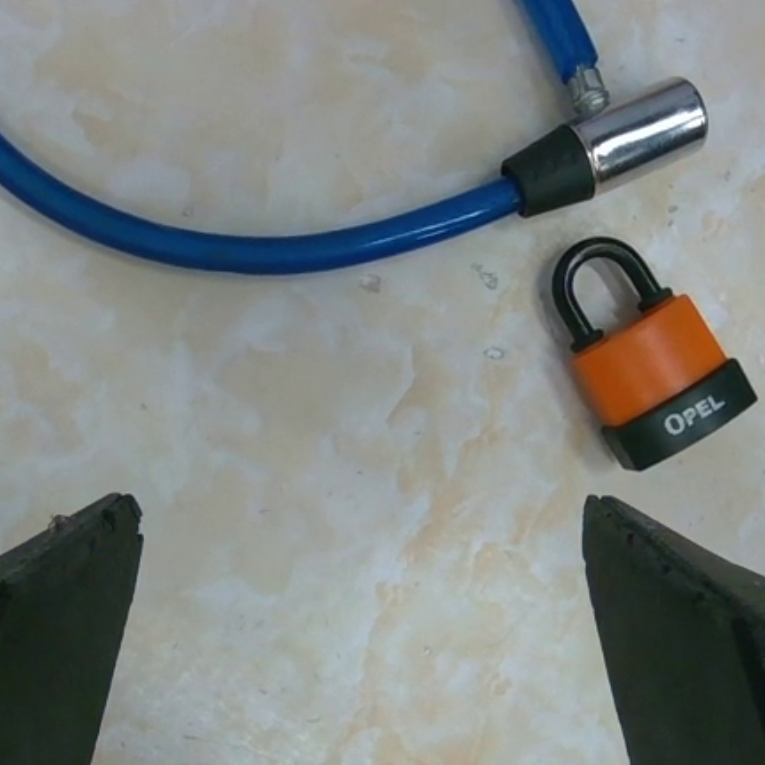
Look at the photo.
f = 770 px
What's the depth of the lock at column 668, row 391 in this frame in centimeters? Return JSON. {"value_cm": 23.7}
How long is the lock at column 668, row 391 in centimeters? Return JSON. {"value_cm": 7.2}
Is the lock at column 668, row 391 more than 8.2 centimetres wide, edge to edge? Return JSON. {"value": false}
